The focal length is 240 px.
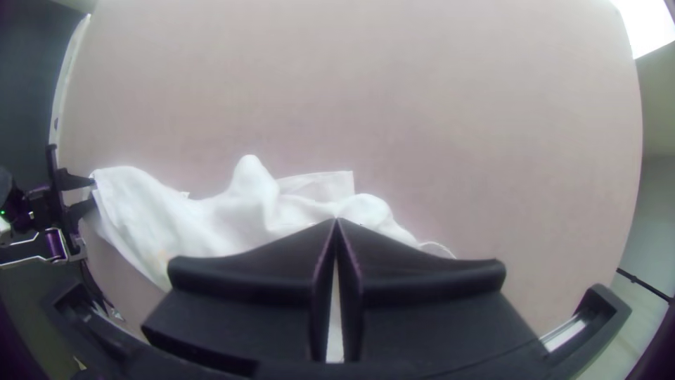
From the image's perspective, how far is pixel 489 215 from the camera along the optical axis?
152 millimetres

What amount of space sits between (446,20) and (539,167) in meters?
0.139

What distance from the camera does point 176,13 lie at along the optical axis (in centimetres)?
21.1

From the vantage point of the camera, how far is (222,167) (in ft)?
0.632

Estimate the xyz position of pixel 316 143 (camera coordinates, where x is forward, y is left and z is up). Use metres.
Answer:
(0.176, 0.016, 0.013)

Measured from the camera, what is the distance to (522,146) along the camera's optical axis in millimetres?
146

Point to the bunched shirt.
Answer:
(211, 222)

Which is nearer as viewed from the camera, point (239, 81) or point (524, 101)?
point (524, 101)

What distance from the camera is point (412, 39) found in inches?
6.34

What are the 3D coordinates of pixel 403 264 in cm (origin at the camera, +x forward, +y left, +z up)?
(5.2, -1.5, -2.4)

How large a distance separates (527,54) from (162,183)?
0.374 metres

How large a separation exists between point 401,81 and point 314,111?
0.220 feet

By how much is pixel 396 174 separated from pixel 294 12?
0.524 feet

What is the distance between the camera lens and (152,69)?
21.6 cm

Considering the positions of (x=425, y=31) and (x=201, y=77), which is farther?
(x=201, y=77)

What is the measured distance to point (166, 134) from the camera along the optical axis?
20.8cm

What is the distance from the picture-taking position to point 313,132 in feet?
0.579

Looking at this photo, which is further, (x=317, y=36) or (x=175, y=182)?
(x=175, y=182)
